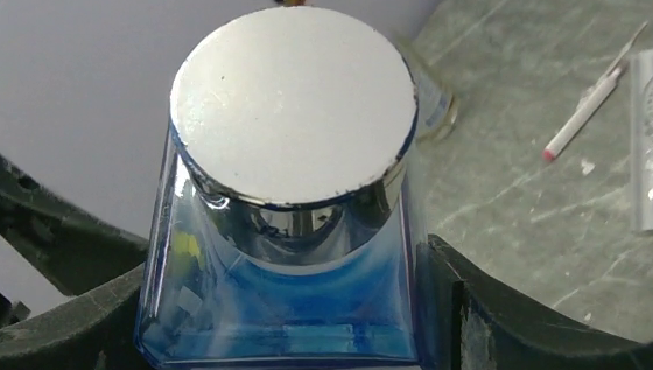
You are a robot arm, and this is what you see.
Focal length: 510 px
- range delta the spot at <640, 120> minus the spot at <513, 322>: 35.9 centimeters.
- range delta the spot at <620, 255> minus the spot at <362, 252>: 31.3 centimeters.
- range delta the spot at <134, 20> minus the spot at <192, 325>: 46.2 centimeters.
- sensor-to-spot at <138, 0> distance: 54.6 centimeters.
